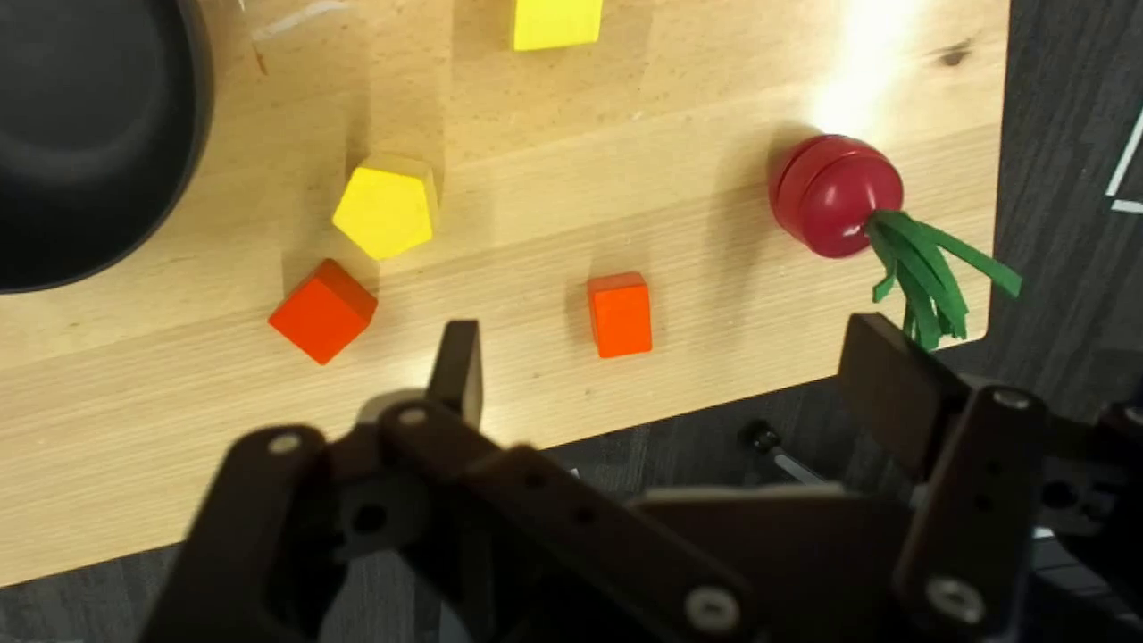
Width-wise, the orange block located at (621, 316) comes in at 3 centimeters.
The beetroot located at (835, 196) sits 29 centimeters from the camera.
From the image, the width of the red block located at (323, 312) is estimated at 4 centimeters.
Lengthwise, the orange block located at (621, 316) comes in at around 4 centimeters.
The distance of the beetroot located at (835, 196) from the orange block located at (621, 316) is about 12 centimeters.
